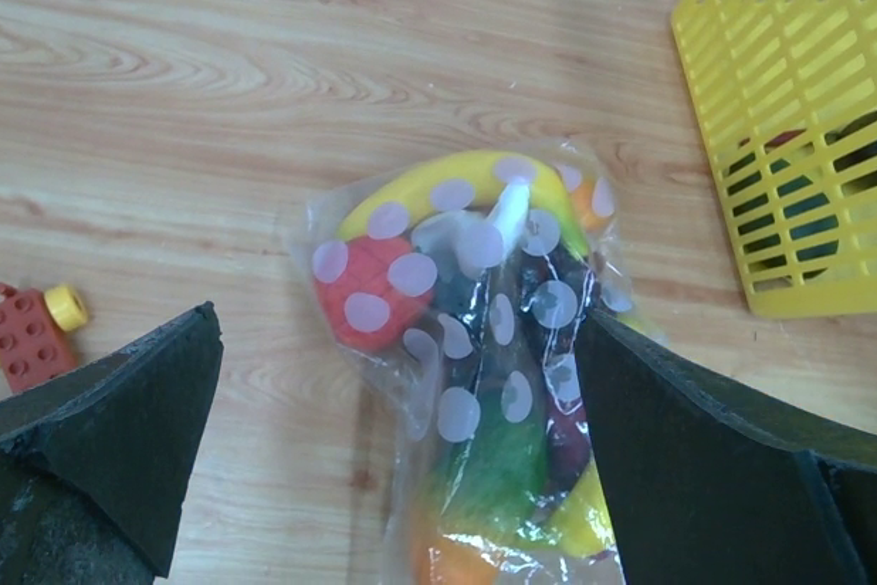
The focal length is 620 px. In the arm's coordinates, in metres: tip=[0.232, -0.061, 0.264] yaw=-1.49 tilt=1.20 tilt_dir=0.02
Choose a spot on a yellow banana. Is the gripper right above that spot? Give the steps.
Yellow banana: pixel (457, 181)
Going straight down, the gripper lands at: (338, 395)
Offset right in the picture ≈ 0.058 m
Offset up in the picture ≈ 0.115 m
Picture right, in the arm's axes = (cos(yaw), sin(yaw)) = (cos(-1.49), sin(-1.49)) = (0.081, -0.997)
Picture up, in the arm's axes = (-sin(yaw), cos(yaw)) = (0.997, 0.081)
Move = offset right × picture right + offset up × picture up = 0.058 × (0.081, -0.997) + 0.115 × (0.997, 0.081) = (0.119, -0.049) m
Target = tip + move = (0.232, -0.061) + (0.119, -0.049) = (0.351, -0.110) m
Distance to move = √(0.119² + (-0.049)²) = 0.129 m
Lined up (within 0.02 m)? 0.129 ≥ 0.02, so no
